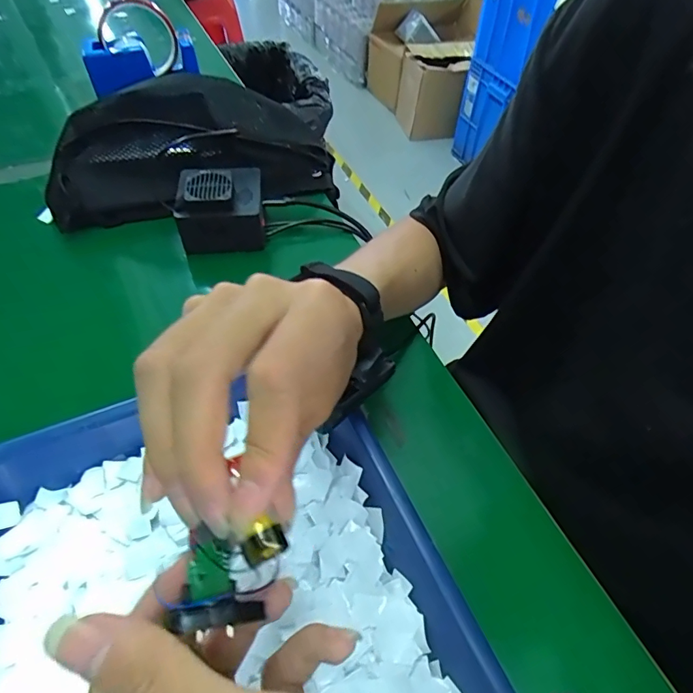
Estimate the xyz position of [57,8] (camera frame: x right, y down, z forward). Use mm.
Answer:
(-509, -595, 826)

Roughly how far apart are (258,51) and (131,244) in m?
1.054

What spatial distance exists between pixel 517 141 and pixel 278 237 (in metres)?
0.251

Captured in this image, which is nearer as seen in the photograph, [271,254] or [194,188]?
[194,188]

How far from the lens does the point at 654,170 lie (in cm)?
21.4

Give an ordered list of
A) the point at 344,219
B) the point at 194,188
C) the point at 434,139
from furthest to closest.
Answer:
1. the point at 434,139
2. the point at 344,219
3. the point at 194,188

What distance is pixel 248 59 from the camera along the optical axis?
49.66 inches

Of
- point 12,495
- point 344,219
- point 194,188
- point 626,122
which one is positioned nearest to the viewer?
point 626,122

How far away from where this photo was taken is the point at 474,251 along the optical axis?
352mm

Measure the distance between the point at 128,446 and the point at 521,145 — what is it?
31.8cm

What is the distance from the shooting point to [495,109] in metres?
1.650

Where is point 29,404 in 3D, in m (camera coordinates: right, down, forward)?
(-0.373, 0.069, 0.552)

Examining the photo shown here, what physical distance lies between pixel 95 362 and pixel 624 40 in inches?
22.86

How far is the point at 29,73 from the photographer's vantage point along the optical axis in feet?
2.270

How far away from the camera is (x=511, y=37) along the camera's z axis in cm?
158.2

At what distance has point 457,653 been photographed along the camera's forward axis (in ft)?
0.792

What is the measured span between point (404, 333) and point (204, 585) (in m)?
0.262

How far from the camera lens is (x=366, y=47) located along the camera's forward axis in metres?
2.330

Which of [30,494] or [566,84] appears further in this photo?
[30,494]

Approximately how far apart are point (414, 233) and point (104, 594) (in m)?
0.322

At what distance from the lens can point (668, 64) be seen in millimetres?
202

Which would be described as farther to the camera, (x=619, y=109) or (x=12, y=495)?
(x=12, y=495)

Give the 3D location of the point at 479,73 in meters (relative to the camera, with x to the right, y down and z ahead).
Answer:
(0.503, -1.030, 1.767)
